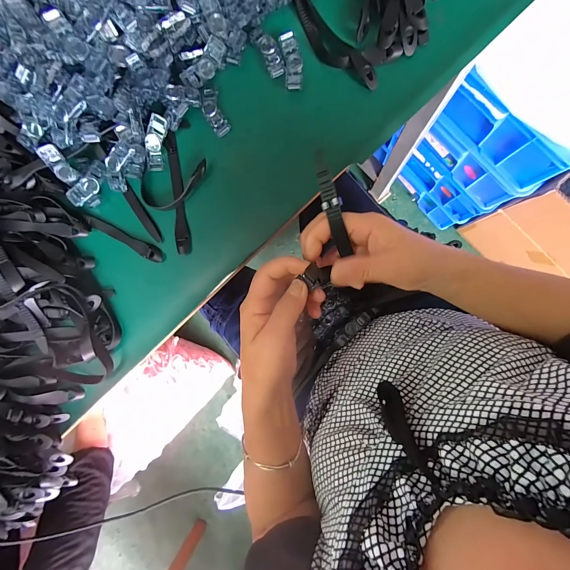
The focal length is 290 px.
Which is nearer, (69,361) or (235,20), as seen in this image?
(235,20)

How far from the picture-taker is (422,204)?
1.029 metres

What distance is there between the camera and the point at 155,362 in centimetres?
86.5

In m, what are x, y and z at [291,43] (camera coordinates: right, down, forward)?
(0.007, -0.267, 0.316)

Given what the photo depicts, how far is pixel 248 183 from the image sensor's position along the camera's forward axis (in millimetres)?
339

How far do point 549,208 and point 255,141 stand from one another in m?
0.665

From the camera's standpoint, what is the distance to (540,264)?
803 millimetres

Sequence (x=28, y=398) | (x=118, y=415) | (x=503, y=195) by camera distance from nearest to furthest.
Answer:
(x=28, y=398)
(x=503, y=195)
(x=118, y=415)

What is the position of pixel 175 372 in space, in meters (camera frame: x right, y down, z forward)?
(-0.351, 0.281, 0.919)

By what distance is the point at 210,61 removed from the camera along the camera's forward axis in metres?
0.323

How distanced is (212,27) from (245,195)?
0.591ft

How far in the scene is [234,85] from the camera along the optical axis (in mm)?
332

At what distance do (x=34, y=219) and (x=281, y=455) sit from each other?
38.0 centimetres

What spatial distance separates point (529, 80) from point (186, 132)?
86.1 centimetres

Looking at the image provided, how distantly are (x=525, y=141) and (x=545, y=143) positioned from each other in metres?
0.033

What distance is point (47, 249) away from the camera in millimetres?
343

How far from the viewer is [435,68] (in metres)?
0.298

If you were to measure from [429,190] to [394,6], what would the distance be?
68.4 centimetres

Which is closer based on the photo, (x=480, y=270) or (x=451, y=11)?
(x=480, y=270)

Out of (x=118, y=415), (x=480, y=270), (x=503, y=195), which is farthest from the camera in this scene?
(x=118, y=415)

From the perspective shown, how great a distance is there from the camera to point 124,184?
0.347m

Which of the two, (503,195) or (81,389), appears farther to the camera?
(503,195)

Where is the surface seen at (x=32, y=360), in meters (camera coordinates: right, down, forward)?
(-0.318, 0.095, 0.359)
